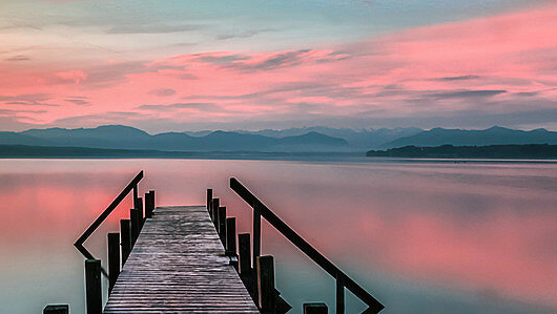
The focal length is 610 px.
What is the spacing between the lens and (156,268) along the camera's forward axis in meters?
11.6

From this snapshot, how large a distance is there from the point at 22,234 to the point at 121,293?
71.0ft

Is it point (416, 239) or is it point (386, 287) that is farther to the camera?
point (416, 239)

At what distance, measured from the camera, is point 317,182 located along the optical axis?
7506cm

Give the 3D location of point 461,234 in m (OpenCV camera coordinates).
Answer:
(8.57, 3.80, 30.62)

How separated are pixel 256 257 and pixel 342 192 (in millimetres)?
46170

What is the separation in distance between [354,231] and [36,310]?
1891cm

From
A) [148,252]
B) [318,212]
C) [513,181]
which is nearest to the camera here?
[148,252]

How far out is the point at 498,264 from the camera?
23521 mm

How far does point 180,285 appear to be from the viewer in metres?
10.3

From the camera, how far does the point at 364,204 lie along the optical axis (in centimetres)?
4510

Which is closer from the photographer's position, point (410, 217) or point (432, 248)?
point (432, 248)

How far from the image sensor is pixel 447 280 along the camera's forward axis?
20.4 meters

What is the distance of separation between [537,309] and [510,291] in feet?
6.65

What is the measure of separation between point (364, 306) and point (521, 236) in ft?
55.1

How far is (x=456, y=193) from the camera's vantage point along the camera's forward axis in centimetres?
5563

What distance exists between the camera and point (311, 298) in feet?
57.5

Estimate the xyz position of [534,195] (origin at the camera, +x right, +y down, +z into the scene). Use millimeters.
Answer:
(20569, 3417, 53886)

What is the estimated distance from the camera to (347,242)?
2808cm

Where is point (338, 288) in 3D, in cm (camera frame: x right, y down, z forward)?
(123, 276, 1288)

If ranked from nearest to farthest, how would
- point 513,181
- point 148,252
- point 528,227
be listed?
1. point 148,252
2. point 528,227
3. point 513,181

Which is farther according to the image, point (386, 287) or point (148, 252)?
point (386, 287)

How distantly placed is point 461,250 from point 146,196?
1338 centimetres
